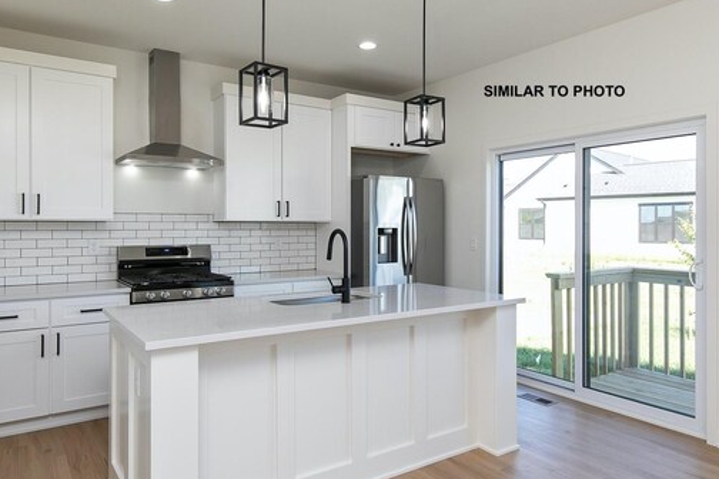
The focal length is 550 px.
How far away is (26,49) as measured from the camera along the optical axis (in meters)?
3.95

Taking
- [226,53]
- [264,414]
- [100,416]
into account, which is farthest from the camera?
[226,53]

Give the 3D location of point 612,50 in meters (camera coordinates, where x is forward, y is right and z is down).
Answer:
(3.85, 1.76, -1.31)

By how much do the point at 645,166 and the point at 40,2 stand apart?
13.4 feet

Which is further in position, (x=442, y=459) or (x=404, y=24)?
(x=404, y=24)

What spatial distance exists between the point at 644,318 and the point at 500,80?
7.21 feet

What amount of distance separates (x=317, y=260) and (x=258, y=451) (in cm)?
302

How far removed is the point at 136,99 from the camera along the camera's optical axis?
4.40m

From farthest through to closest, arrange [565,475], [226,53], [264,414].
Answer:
[226,53] → [565,475] → [264,414]

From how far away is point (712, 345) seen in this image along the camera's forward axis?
3.35 meters

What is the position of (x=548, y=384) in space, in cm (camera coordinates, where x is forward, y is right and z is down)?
(446, 153, 117)

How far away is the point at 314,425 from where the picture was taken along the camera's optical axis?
8.50 feet

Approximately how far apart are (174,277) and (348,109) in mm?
2085

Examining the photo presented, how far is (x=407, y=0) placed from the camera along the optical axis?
347 centimetres

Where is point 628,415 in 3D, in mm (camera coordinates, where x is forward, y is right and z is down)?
(3806, 1860, 1219)

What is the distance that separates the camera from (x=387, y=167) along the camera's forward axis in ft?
18.9

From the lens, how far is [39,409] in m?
3.50

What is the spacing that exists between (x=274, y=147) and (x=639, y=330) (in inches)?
126

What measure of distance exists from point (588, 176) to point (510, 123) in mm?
797

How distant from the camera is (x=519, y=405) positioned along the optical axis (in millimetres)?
4042

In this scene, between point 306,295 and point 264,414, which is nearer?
point 264,414

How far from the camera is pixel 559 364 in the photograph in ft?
14.5

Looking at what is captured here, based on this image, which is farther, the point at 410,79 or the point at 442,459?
the point at 410,79
